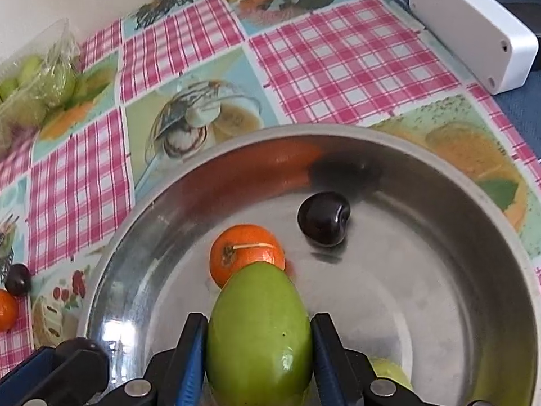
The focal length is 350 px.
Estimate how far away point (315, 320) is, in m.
0.110
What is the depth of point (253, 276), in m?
0.112
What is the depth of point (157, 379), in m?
0.083
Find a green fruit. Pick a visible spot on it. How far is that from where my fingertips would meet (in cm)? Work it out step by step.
Where the fingertips would meet: at (258, 329), depth ~ 12.9 cm
Green fruit: at (257, 344), depth ~ 9.7 cm
Ahead = object depth - fingertip depth = 9.7 - 12.9 = -3.2 cm
Right of the fingertips ~ 0.0 cm
Down from the fingertips ~ -0.5 cm
Total distance = sqrt(ahead**2 + right**2 + down**2) = sqrt((-3.2)**2 + 0.0**2 + (-0.5)**2) = 3.2 cm
